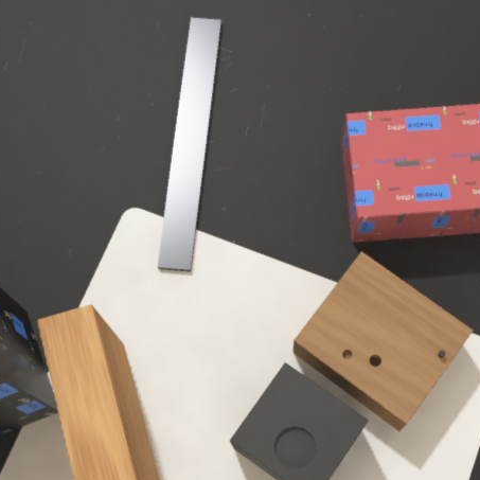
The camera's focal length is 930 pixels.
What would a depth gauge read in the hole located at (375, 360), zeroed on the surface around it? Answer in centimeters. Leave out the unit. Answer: 1.1
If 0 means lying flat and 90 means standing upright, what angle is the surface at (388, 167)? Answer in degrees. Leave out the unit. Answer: 0
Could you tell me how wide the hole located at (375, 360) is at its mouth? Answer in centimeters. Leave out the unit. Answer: 0.8
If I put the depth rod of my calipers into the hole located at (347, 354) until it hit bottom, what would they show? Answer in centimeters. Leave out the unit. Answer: 0.5
